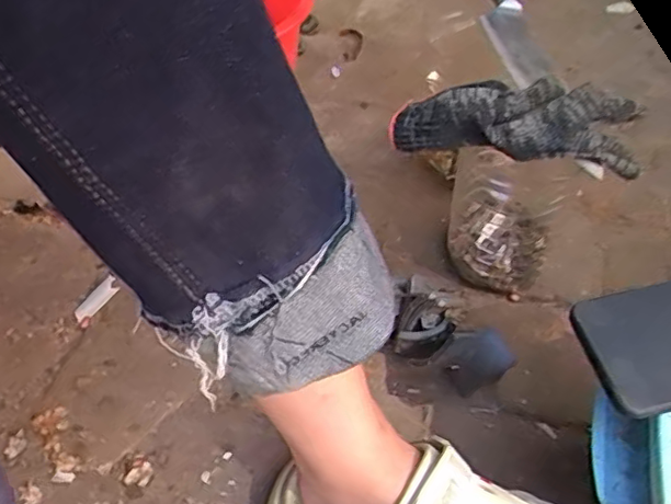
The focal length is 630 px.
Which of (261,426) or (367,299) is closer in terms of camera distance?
(367,299)

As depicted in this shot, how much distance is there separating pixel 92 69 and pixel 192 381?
1.293 ft

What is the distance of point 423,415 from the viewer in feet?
1.69

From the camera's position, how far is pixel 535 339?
0.55m

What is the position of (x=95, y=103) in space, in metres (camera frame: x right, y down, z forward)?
(-0.078, -0.048, 0.206)

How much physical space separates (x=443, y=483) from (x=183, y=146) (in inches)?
9.36

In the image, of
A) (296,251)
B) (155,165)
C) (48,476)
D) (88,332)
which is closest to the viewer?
(155,165)

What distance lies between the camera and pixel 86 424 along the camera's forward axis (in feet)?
1.74

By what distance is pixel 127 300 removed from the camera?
1.953 feet

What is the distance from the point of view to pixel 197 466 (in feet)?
1.64

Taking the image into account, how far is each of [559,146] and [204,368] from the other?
0.942ft

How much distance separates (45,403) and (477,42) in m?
0.48

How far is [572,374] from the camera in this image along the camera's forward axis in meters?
0.52

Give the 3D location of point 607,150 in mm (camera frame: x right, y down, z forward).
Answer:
(179, -67, 416)

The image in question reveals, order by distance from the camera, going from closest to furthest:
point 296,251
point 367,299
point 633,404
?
1. point 296,251
2. point 367,299
3. point 633,404

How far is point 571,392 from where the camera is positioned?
1.663 ft

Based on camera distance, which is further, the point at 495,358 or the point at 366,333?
the point at 495,358

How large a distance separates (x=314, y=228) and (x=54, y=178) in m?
0.10

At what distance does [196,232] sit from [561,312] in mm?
404

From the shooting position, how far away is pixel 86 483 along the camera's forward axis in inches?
19.47

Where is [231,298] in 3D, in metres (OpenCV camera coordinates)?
(-0.044, 0.020, 0.270)

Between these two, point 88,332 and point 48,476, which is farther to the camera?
point 88,332

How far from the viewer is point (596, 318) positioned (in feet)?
1.20
